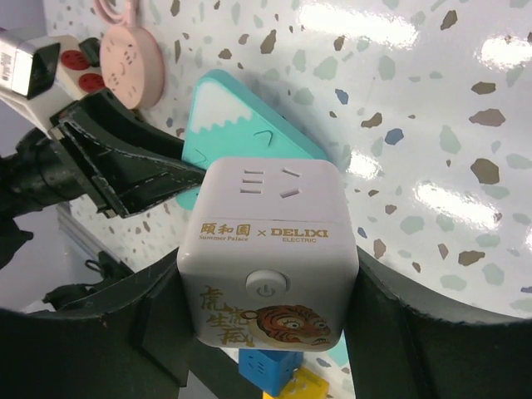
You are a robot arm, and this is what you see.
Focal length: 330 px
[request] Is the white plastic cube socket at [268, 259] or the round button the larger object in real life?
[reply] The white plastic cube socket.
[request] In camera terms, the target is the white plastic cube socket at [268, 259]: what left/right, up/down and forward/back move should the round button at [264, 284] make to get there? Roughly is fine.
[reply] 1 mm to the right, then 8 mm up, then 4 mm back.
